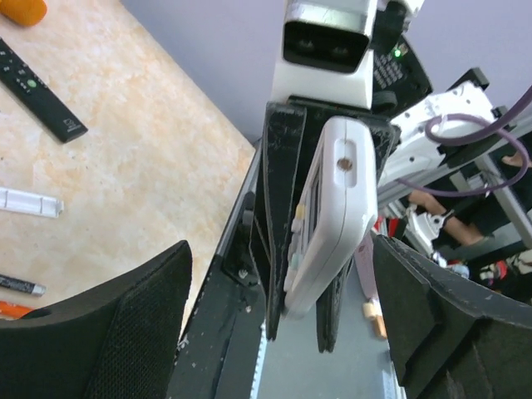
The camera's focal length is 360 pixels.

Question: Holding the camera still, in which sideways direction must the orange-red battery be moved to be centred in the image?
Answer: right

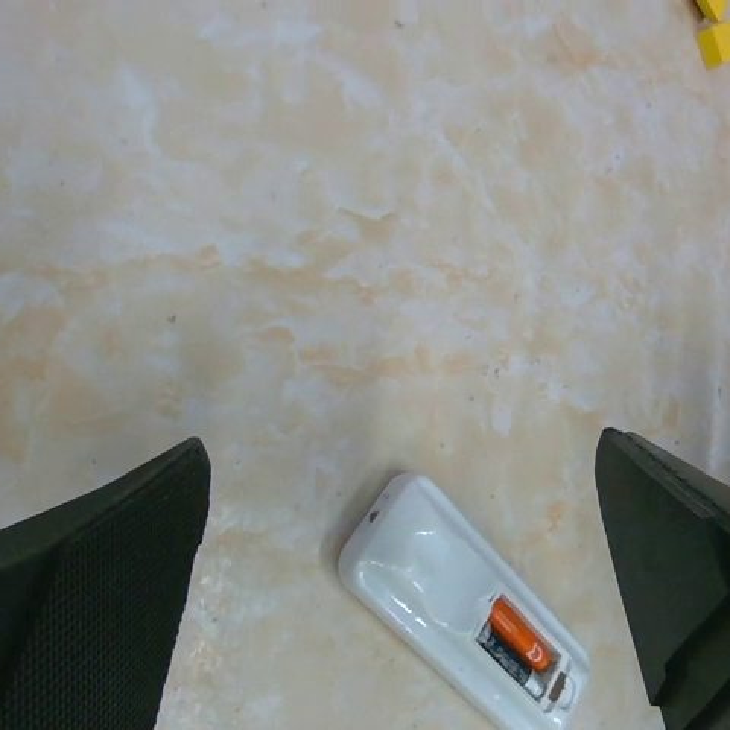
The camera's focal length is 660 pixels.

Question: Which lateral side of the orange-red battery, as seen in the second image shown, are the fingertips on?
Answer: left

